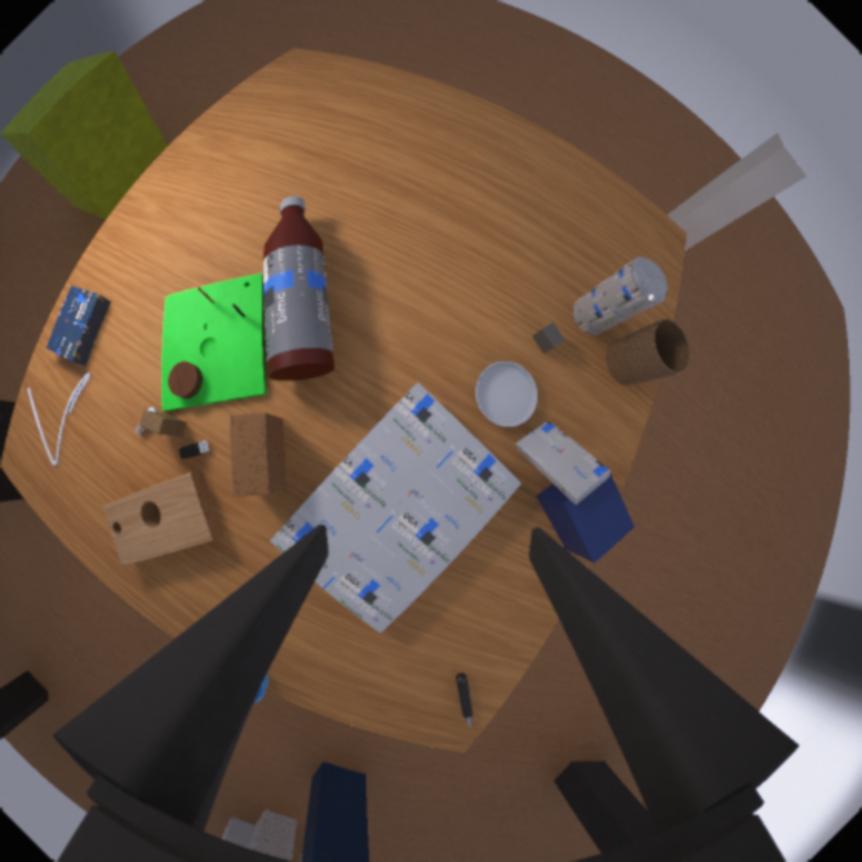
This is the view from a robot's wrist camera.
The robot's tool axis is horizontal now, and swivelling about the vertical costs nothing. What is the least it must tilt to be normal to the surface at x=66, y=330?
~90°
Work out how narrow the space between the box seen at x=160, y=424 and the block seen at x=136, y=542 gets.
~2 inches
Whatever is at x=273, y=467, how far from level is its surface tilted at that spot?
~88°
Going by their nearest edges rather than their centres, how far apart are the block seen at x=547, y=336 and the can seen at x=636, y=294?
~2 inches
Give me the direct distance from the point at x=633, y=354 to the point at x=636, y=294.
~3 inches
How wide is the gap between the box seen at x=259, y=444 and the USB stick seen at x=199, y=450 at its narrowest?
~2 inches
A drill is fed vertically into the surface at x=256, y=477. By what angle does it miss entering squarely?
~0°
